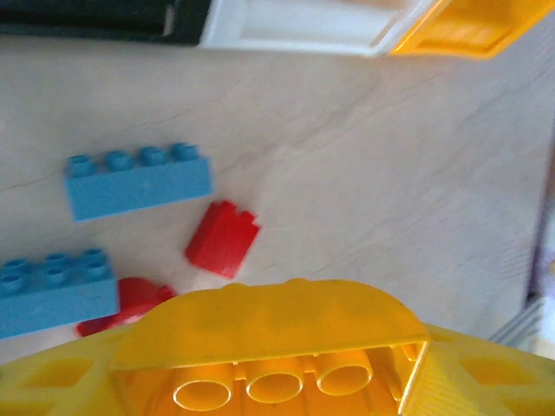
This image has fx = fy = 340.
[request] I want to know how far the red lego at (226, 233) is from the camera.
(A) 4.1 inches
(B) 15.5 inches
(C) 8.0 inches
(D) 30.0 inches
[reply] C
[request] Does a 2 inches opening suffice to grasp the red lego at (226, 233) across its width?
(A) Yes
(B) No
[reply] A
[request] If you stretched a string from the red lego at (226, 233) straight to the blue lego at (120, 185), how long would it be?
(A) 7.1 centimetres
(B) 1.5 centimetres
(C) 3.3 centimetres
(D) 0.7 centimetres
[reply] A
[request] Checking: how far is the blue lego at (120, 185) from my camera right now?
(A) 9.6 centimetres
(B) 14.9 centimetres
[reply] B
